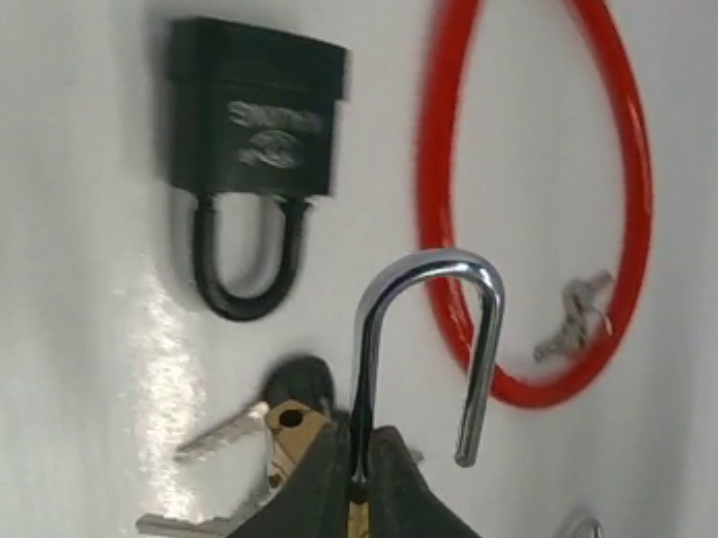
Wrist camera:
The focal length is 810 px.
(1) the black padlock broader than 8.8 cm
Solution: no
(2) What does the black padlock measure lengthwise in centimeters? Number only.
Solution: 8.6
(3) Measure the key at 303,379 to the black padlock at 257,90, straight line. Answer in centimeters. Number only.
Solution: 10.0
